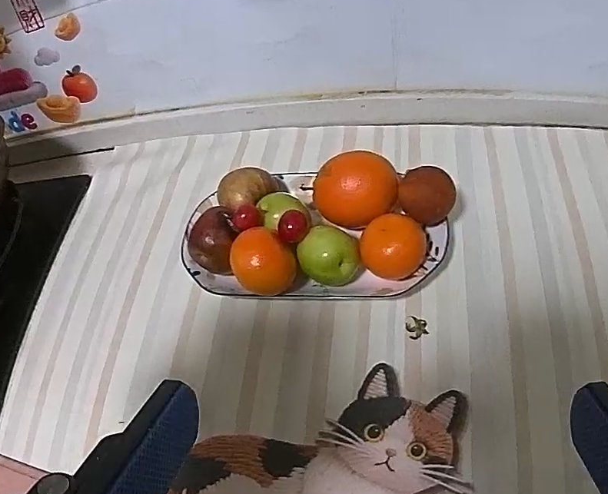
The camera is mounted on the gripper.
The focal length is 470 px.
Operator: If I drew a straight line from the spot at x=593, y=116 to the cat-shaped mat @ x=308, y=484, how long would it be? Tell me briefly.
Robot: Roughly 54.9 cm in a straight line.
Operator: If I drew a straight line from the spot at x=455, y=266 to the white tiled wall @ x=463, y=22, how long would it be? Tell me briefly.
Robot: Roughly 27.5 cm in a straight line.
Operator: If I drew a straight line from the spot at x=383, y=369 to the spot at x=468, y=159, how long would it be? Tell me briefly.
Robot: Roughly 28.0 cm in a straight line.
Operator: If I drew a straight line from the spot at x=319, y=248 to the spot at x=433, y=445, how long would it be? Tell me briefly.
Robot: Roughly 19.7 cm in a straight line.
